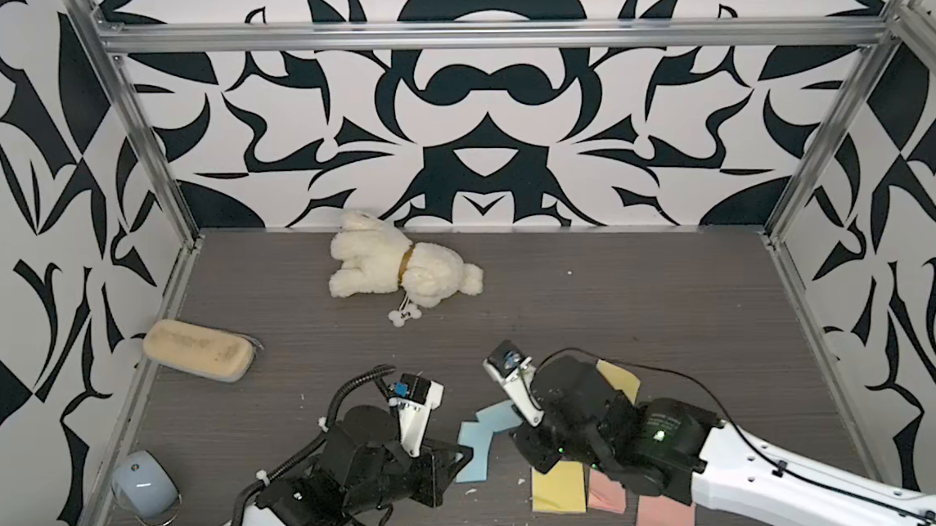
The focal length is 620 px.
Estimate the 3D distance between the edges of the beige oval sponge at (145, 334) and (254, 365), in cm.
18.9
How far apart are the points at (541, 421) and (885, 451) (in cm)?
65.5
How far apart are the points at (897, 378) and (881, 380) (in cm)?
2.6
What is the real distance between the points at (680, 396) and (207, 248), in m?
0.903
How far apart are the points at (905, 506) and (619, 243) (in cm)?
82.2
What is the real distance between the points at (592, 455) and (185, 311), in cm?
82.7
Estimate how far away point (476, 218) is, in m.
1.246
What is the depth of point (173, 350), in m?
1.003
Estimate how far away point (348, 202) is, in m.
1.214
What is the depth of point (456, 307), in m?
1.097
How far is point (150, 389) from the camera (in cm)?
103.9
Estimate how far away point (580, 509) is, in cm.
87.1
